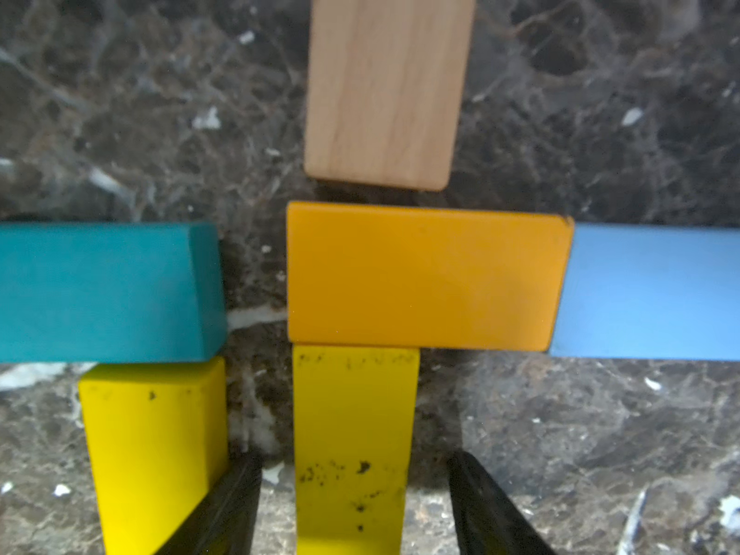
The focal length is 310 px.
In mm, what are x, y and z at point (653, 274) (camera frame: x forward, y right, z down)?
(72, 62, -1)

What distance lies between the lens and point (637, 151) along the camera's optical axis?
0.081m

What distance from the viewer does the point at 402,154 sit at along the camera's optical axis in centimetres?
6.3

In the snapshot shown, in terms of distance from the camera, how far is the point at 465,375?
0.091 m

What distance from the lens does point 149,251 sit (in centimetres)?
6.2

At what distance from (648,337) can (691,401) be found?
0.146 ft

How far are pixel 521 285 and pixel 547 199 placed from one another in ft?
0.084

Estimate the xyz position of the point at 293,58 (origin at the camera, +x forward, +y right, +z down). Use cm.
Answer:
(7.0, -1.7, -4.5)

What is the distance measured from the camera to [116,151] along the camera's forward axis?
71 mm

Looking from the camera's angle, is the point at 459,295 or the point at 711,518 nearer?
the point at 459,295

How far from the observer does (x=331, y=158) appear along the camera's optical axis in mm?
62

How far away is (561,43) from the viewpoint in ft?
0.242

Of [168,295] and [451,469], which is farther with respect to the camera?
[451,469]

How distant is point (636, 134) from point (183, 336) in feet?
0.377

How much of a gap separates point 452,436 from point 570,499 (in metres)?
0.048

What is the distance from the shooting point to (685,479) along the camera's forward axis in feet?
0.347

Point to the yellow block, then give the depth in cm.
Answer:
(355, 408), 7.5 cm

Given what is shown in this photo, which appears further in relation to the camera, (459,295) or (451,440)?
(451,440)
